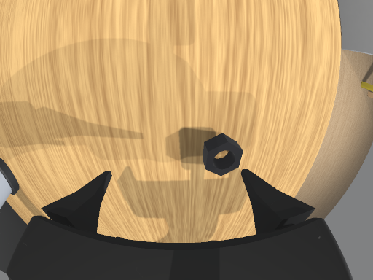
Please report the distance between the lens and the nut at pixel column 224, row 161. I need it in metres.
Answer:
0.139 metres
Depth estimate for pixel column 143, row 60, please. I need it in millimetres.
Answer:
97 millimetres
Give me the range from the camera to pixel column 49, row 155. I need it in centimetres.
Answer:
12.8 centimetres
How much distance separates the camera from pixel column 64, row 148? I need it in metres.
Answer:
0.125 metres
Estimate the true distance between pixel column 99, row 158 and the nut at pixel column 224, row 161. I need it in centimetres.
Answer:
12.7 centimetres
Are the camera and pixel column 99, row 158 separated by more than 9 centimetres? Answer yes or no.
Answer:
Yes
